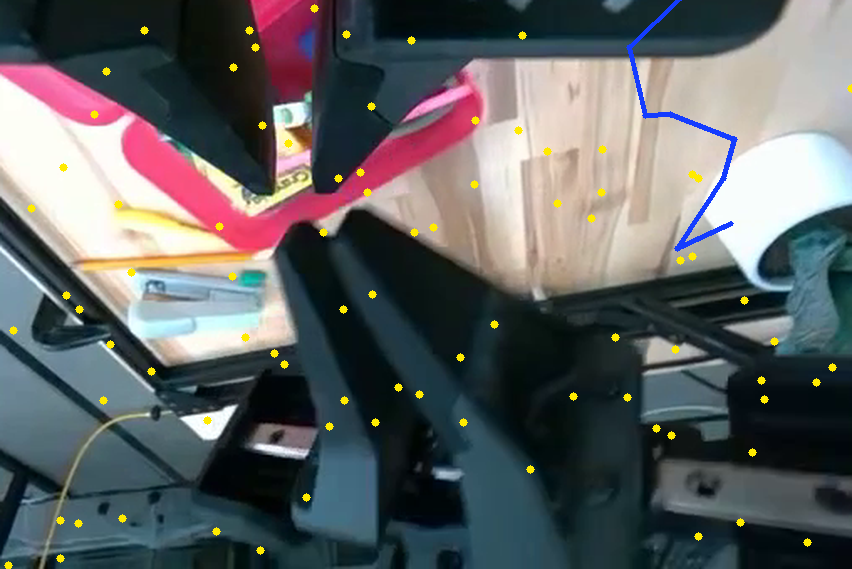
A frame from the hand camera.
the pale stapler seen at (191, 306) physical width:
0.049m.
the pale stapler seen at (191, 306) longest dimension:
0.117m.
